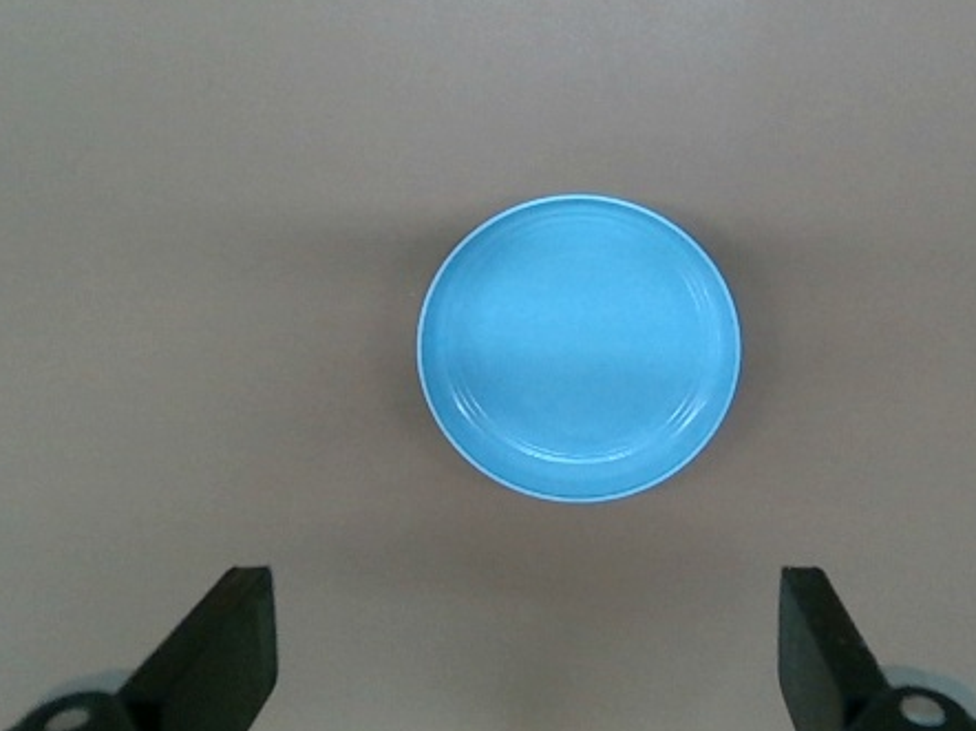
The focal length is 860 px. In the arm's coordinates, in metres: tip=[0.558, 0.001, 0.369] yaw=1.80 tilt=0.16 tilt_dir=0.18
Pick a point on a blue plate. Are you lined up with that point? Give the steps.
Blue plate: pixel (579, 323)
Spot straight below the gripper: (571, 215)
Gap right in the picture ~ 0.003 m
Gap up in the picture ~ -0.070 m
Picture right, in the arm's axes = (cos(yaw), sin(yaw)) = (cos(1.80), sin(1.80)) = (-0.227, 0.974)
Picture up, in the arm's axes = (-sin(yaw), cos(yaw)) = (-0.974, -0.227)
Move = gap right * picture right + gap up * picture up = 0.003 * (-0.227, 0.974) + (-0.070) * (-0.974, -0.227) = (0.067, 0.019) m
Goal = tip + move = (0.558, 0.001) + (0.067, 0.019) = (0.625, 0.020) m
Distance to move = sqrt(0.067**2 + 0.019**2) = 0.070 m
Lined up (within 0.02 m)? 0.070 >= 0.02, so no
